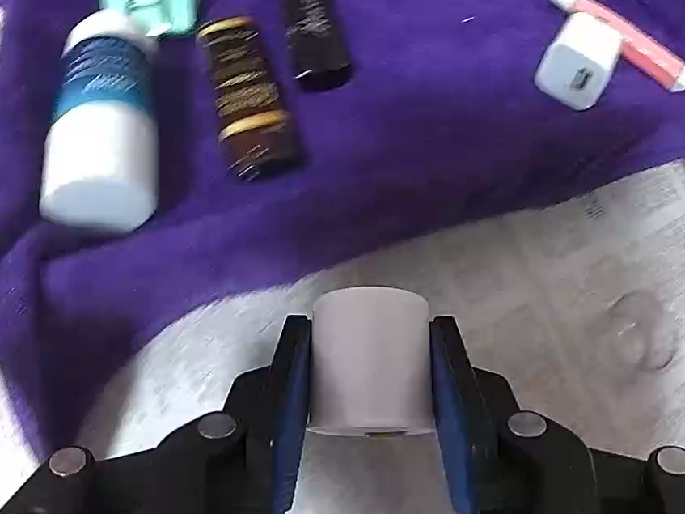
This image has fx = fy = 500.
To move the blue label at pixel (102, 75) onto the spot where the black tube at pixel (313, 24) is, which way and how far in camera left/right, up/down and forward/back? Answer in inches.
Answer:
2.5 inches to the right; 1.2 inches up; 1.9 inches forward
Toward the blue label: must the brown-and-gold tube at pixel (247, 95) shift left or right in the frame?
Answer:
left
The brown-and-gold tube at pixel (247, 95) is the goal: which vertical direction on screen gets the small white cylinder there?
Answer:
up
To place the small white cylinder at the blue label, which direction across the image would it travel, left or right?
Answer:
left
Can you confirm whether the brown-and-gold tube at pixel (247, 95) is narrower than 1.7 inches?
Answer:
yes
